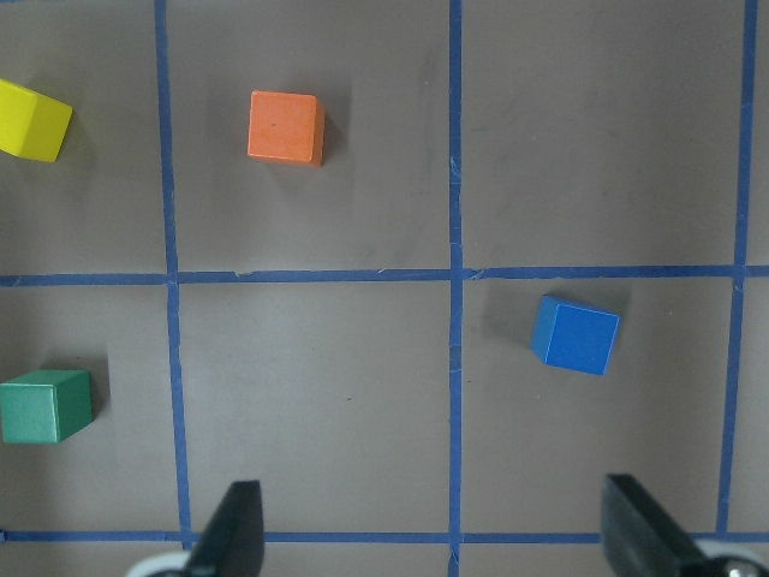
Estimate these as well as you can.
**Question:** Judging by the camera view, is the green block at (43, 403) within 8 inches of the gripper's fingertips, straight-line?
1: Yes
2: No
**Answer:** 2

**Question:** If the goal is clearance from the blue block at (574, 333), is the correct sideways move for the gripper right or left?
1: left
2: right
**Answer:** 1

